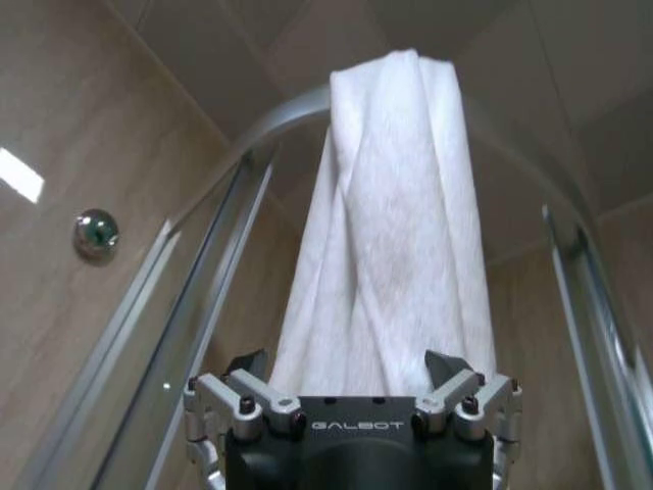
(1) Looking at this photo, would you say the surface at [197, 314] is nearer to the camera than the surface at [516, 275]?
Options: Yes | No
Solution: Yes
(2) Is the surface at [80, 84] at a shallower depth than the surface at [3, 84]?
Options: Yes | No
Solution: No
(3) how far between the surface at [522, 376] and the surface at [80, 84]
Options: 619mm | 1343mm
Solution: 1343mm
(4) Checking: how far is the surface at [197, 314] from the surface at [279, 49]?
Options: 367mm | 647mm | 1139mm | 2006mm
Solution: 647mm
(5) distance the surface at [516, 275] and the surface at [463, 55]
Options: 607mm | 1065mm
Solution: 607mm
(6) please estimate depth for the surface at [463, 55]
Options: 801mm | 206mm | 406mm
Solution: 801mm
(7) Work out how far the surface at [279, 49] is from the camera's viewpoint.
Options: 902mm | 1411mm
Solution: 902mm
